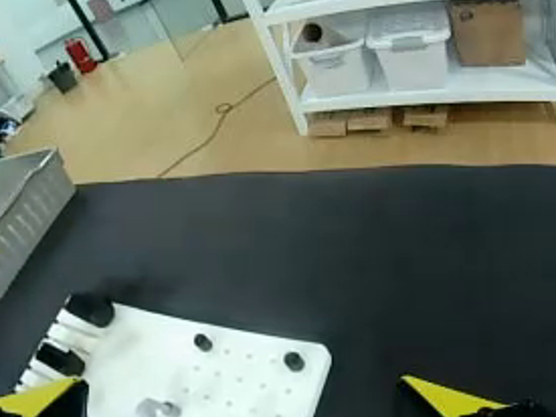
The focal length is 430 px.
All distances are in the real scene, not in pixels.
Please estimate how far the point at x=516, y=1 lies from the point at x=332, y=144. 0.97 m
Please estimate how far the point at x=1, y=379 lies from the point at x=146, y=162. 1.95 m
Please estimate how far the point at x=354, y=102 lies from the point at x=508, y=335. 1.52 m
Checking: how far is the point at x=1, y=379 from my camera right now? 0.38 m
